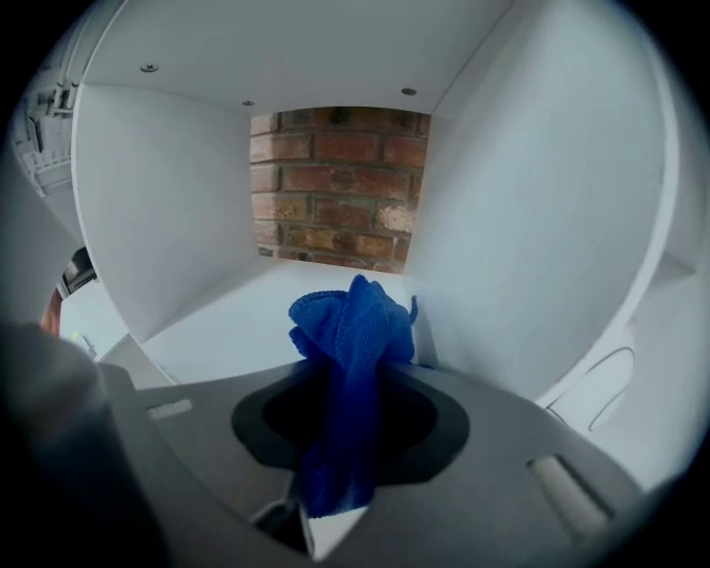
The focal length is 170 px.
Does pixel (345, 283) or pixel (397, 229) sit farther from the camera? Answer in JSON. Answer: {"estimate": "pixel (397, 229)"}
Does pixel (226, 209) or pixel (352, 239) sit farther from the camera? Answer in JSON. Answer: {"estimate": "pixel (352, 239)"}
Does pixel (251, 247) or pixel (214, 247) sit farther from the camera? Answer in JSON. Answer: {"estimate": "pixel (251, 247)"}
